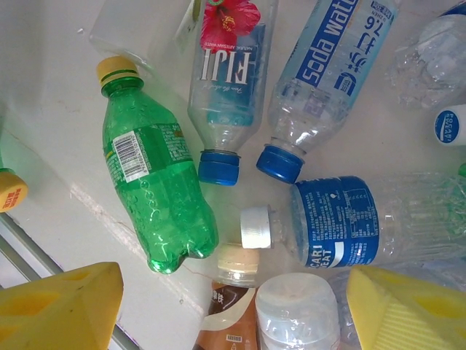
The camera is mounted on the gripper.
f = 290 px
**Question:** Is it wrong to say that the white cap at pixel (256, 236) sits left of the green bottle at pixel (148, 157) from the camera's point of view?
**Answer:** yes

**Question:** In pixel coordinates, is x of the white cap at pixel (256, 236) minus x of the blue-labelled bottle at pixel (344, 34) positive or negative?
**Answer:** negative

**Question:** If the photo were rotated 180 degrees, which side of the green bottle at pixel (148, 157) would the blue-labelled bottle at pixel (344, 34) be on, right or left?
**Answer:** left

